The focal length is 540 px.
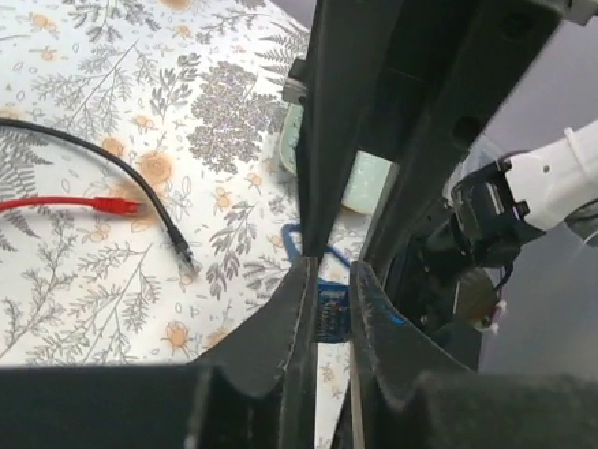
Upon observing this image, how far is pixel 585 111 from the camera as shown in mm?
708

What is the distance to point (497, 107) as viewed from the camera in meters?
0.150

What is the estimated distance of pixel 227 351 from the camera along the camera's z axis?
84 millimetres

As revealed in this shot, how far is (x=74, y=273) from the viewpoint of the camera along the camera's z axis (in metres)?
0.408

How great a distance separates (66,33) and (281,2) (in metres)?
0.317

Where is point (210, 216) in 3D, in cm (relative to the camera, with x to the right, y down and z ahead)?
(-7.8, -0.8, 49.0)

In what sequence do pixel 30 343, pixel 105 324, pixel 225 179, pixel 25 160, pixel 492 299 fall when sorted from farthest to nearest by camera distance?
pixel 492 299, pixel 225 179, pixel 25 160, pixel 105 324, pixel 30 343

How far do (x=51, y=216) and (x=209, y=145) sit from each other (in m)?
0.165

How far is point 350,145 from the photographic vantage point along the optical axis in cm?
16.1

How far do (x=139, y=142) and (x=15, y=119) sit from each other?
3.87 inches

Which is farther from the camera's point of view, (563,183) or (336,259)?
(336,259)

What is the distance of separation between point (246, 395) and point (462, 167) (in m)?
0.720

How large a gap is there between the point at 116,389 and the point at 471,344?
583 millimetres

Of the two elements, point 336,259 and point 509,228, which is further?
point 336,259

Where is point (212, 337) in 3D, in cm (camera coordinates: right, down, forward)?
(-6.8, 9.0, 43.6)

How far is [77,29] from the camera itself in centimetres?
51.8

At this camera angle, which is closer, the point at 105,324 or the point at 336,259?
the point at 105,324

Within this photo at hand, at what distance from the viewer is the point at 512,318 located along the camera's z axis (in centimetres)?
62.2

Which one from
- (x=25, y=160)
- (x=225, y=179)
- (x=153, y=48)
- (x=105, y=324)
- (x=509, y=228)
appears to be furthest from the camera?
(x=153, y=48)

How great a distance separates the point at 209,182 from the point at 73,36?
0.621 ft

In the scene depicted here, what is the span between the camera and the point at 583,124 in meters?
0.723

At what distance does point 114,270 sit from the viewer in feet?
1.390

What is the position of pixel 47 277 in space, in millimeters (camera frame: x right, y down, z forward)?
(-180, 38, 398)
